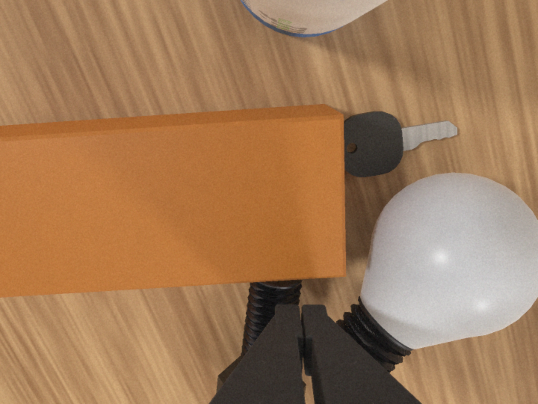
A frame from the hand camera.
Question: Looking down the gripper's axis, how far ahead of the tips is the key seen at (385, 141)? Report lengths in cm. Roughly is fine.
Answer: 4 centimetres.

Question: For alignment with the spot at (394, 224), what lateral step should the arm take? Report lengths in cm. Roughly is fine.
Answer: Right 3 centimetres.

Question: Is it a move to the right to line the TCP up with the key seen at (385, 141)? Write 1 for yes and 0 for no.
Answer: 1

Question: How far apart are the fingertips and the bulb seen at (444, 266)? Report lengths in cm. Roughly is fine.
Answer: 5 centimetres.

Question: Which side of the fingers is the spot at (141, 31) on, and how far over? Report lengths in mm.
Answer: Left 54 millimetres.

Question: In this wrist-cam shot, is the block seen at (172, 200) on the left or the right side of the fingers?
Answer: Left.

